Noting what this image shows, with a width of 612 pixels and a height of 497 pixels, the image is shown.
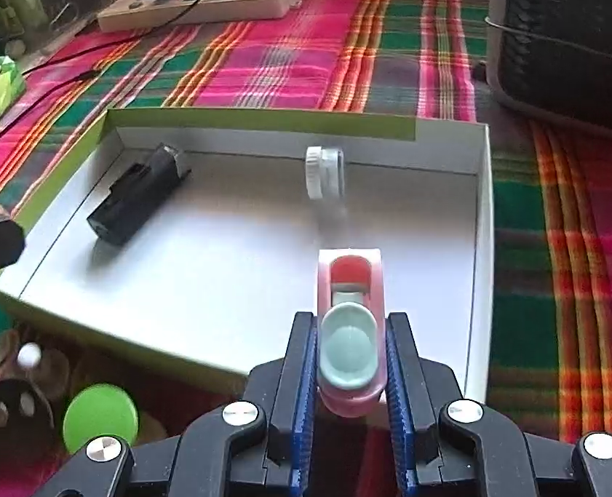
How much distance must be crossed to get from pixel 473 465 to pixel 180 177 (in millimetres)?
233

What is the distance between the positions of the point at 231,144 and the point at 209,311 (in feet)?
0.363

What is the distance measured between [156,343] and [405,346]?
0.134m

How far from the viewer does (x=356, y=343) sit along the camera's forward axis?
10.8cm

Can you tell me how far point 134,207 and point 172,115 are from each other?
0.065 meters

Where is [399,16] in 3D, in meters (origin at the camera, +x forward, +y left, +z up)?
(0.390, -0.089, 0.227)

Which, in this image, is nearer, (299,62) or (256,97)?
(256,97)

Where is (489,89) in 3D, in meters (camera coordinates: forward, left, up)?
(0.271, -0.123, 0.106)

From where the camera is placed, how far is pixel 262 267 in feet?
0.707

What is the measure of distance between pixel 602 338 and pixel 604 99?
5.68 inches

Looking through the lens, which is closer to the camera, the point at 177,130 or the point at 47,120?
the point at 177,130

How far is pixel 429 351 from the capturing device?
176mm

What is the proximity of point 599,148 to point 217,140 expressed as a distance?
0.802 ft

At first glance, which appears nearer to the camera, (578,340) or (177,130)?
(578,340)

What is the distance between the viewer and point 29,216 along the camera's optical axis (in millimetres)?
222

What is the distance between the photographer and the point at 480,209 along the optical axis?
20.2cm

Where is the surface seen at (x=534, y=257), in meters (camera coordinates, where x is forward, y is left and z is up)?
(0.197, -0.110, -0.006)

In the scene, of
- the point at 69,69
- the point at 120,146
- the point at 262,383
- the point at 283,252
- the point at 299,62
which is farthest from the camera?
the point at 69,69

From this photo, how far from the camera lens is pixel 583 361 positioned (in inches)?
6.31

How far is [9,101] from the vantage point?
0.381 metres

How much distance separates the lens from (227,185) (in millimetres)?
254

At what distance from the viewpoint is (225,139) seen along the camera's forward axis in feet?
0.864

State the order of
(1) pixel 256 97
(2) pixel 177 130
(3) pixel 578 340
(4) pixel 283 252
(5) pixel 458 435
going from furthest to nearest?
(1) pixel 256 97 > (2) pixel 177 130 > (4) pixel 283 252 > (3) pixel 578 340 > (5) pixel 458 435
